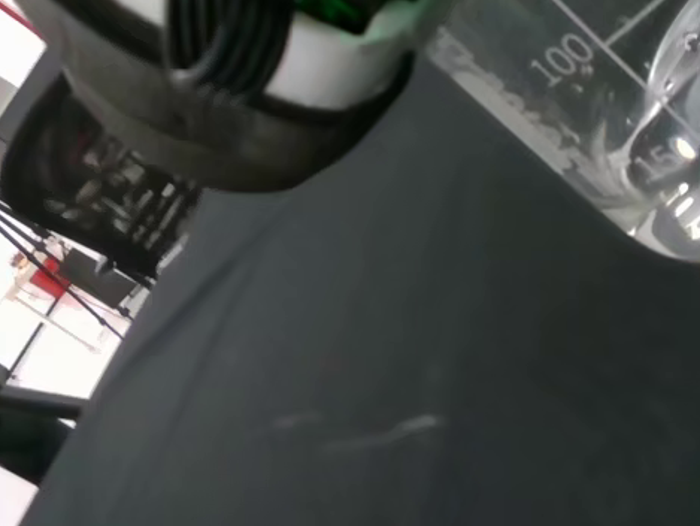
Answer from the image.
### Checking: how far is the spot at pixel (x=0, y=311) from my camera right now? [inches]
Its depth is about 238.6 in.

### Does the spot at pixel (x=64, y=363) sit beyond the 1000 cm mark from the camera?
no

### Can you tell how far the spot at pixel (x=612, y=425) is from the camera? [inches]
The depth is 7.1 in.

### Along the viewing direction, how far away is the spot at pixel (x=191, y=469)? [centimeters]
Estimated at 39.7 cm.

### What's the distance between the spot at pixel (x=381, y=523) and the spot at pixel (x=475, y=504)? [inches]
Looks like 1.5 in.

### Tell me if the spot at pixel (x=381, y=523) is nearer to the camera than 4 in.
no

